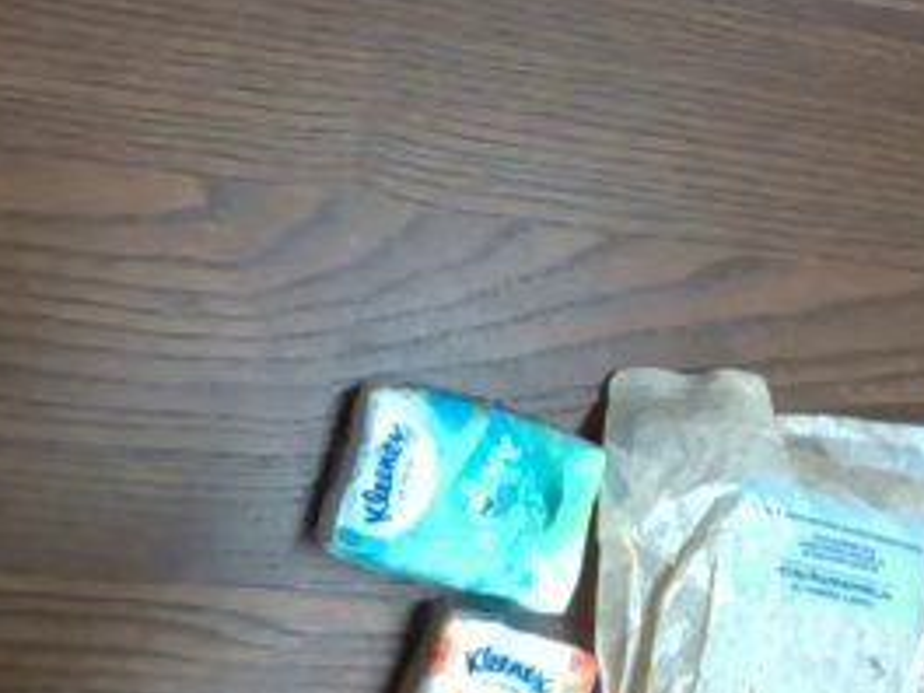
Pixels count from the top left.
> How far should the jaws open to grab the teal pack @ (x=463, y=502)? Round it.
It's about 5 cm across.
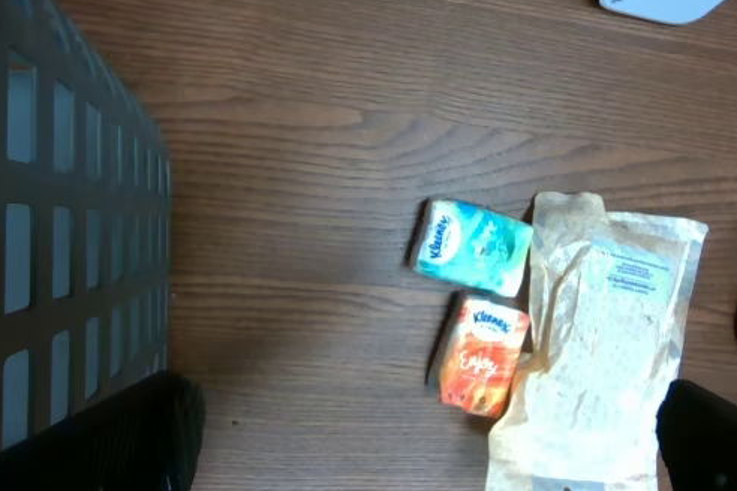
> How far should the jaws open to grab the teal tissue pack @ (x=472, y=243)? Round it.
It's about 5 cm across.
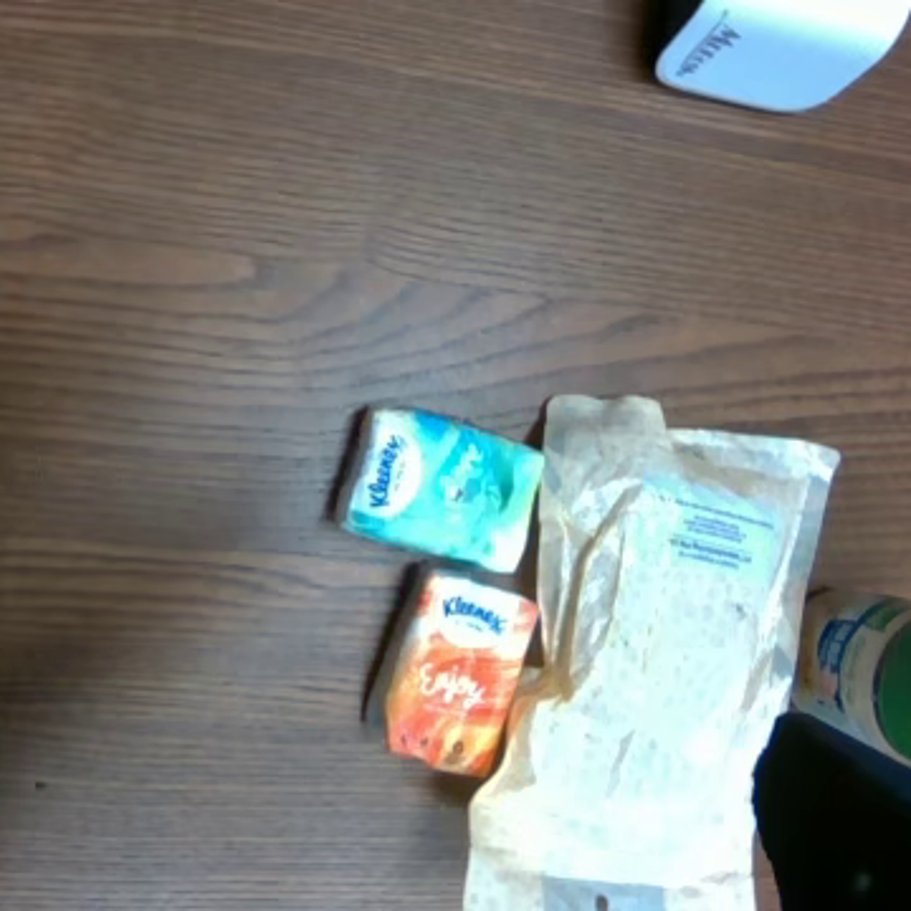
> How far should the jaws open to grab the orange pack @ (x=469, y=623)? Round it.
It's about 5 cm across.
